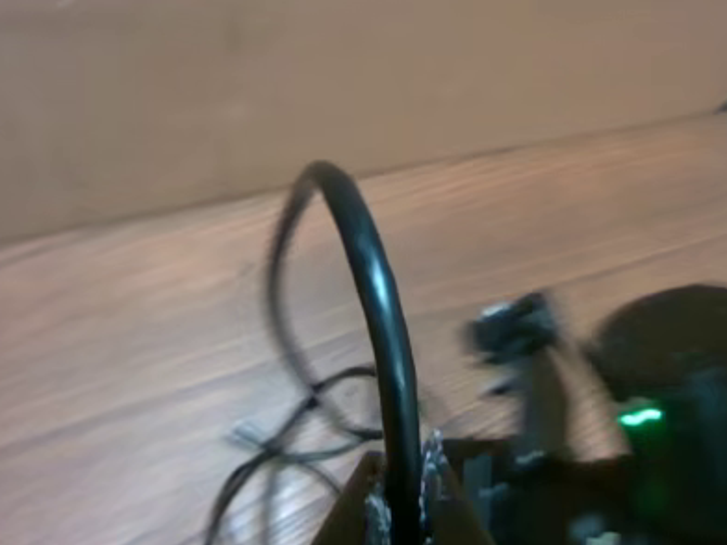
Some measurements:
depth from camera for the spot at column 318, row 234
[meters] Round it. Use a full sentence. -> Looking through the camera, the spot at column 318, row 234 is about 0.57 m away.
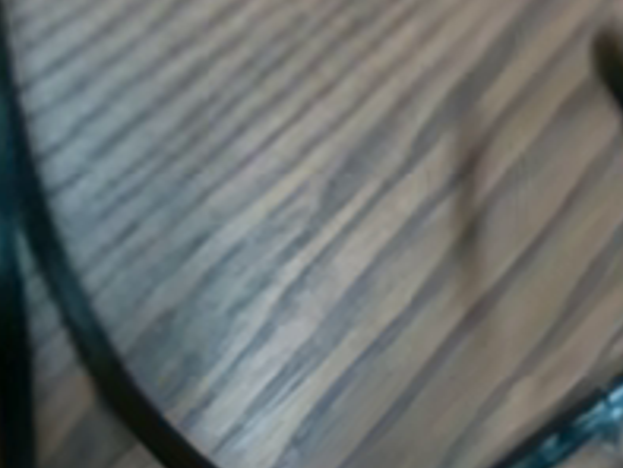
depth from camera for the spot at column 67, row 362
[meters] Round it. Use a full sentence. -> Looking through the camera, the spot at column 67, row 362 is about 0.15 m away.
